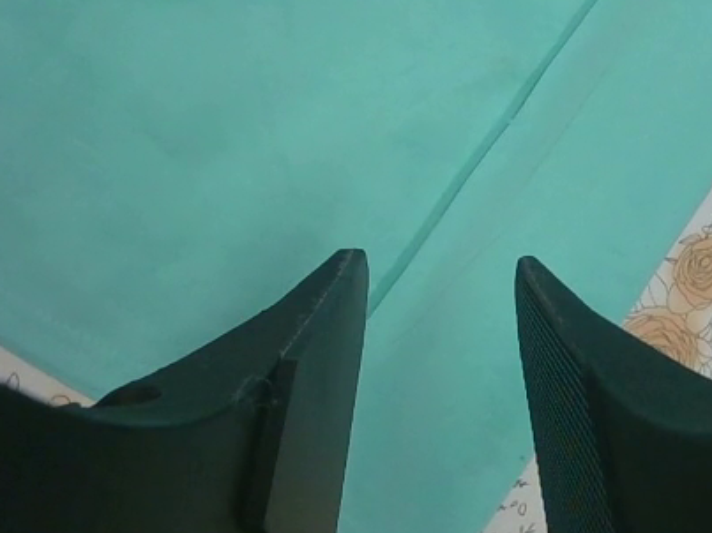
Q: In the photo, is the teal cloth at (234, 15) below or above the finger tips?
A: above
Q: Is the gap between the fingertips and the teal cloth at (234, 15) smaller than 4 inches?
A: no
